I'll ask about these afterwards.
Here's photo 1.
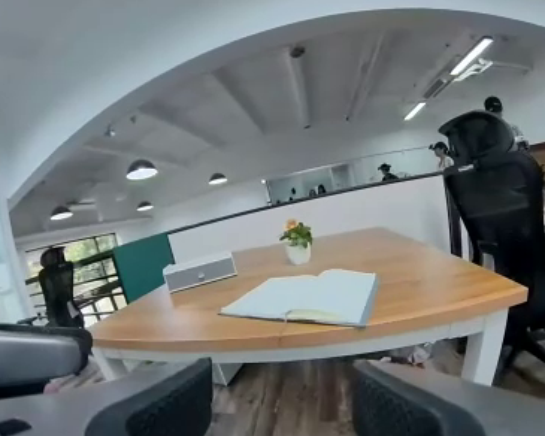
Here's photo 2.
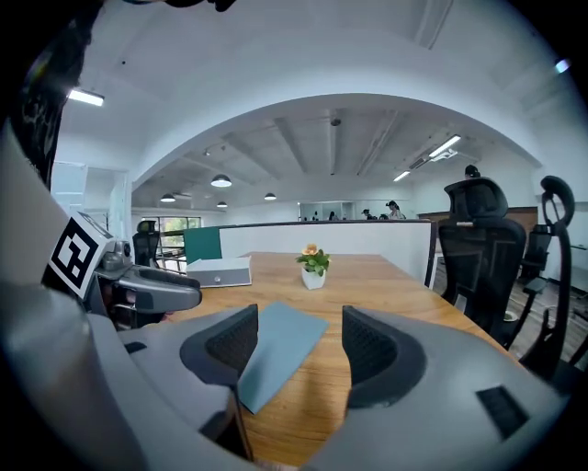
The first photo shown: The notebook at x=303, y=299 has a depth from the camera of 1.4 ft.
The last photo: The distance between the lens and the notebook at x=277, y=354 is 0.6 ft.
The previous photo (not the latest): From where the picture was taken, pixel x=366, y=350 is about 1.0 ft away.
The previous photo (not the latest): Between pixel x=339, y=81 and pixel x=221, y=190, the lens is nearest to pixel x=339, y=81.
